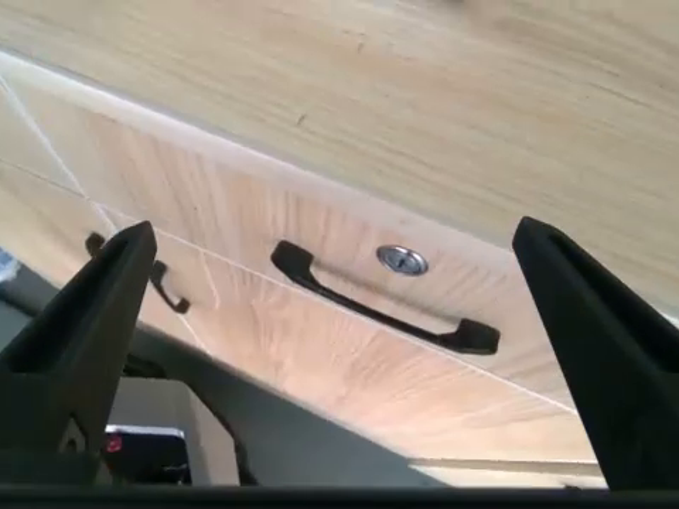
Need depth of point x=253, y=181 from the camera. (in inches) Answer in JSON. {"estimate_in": 9.0}
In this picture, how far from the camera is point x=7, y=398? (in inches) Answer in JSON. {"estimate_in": 2.7}
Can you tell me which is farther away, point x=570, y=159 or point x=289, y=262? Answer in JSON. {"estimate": "point x=289, y=262"}
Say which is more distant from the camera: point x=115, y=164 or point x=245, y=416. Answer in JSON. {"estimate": "point x=245, y=416"}
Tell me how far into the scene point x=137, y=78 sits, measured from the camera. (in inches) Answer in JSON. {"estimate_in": 8.8}
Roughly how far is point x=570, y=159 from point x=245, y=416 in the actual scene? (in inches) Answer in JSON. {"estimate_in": 37.8}
